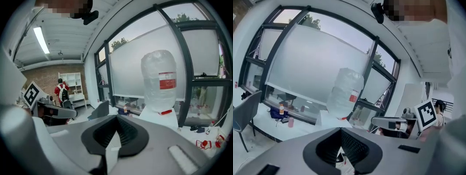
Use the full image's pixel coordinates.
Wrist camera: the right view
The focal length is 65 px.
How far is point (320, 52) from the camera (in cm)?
95.9
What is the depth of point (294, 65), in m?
0.890
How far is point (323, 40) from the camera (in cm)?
92.8
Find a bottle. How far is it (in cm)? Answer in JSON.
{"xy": [345, 92], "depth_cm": 51.2}
